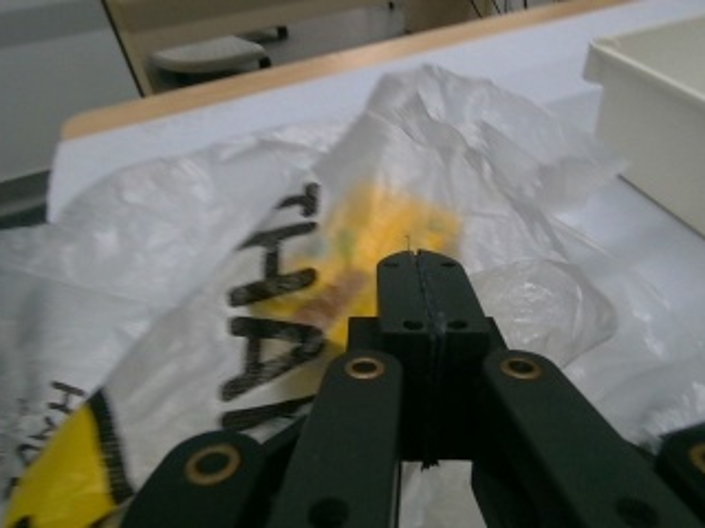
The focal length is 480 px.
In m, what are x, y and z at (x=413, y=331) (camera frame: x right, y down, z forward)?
(0.010, 0.011, 0.079)

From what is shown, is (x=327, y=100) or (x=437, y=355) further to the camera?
(x=327, y=100)

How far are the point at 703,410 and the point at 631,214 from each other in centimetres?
14.1

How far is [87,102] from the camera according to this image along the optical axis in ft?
4.30

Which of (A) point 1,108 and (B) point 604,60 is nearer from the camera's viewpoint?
(B) point 604,60

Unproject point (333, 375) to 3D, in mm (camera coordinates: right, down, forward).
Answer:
(-3, 16, 70)

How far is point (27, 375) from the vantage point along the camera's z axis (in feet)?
0.70

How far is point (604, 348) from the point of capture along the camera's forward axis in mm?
237

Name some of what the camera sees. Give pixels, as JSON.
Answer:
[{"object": "bag", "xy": [232, 251]}]

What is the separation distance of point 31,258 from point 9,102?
130.7 centimetres

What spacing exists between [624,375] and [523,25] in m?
0.48

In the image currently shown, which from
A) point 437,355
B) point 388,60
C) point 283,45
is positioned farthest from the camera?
point 283,45

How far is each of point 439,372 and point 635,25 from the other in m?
0.61

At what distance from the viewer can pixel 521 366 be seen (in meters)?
0.07

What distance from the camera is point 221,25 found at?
1.35 metres

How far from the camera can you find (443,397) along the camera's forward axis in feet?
0.26

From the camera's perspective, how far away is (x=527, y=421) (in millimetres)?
59

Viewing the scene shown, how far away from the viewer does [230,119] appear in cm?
43.5
